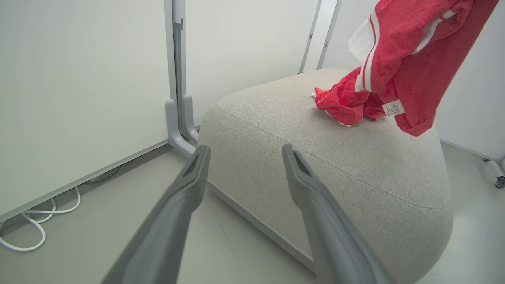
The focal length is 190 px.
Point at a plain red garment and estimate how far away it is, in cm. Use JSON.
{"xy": [411, 43], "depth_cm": 25.2}
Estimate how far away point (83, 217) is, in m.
0.53
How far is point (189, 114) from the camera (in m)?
0.80
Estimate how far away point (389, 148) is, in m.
0.36
